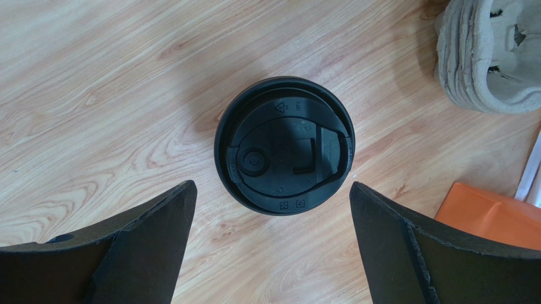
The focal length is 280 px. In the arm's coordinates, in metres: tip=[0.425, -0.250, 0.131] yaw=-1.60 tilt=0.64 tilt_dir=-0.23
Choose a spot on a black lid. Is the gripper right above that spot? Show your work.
Black lid: at (284, 142)
Where the gripper would land: (269, 181)
Offset right in the picture ≈ 0.008 m
Offset up in the picture ≈ 0.023 m
Picture right, in the arm's axes = (cos(yaw), sin(yaw)) = (cos(-1.60), sin(-1.60)) = (-0.029, -1.000)
Picture up, in the arm's axes = (-sin(yaw), cos(yaw)) = (1.000, -0.029)
Move = offset right · picture right + offset up · picture up = 0.008 · (-0.029, -1.000) + 0.023 · (1.000, -0.029) = (0.023, -0.009) m
Goal = tip + move = (0.425, -0.250) + (0.023, -0.009) = (0.448, -0.259) m
Length of the move = √(0.023² + (-0.009)²) = 0.025 m
Lined up (within 0.02 m)? 0.025 ≥ 0.02, so no
